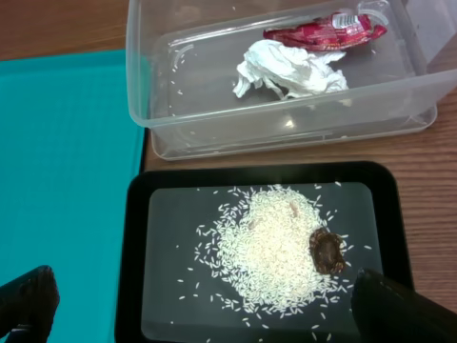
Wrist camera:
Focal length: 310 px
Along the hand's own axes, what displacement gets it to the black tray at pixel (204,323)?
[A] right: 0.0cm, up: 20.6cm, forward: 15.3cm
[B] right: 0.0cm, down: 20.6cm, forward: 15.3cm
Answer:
B
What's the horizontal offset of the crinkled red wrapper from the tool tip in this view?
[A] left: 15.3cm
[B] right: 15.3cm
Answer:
B
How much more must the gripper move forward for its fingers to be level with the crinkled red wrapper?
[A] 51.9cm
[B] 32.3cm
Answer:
B
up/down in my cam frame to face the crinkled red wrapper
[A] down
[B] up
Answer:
B
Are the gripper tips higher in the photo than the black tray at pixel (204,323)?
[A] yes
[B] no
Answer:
A
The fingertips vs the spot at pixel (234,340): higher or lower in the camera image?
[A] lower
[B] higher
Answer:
B
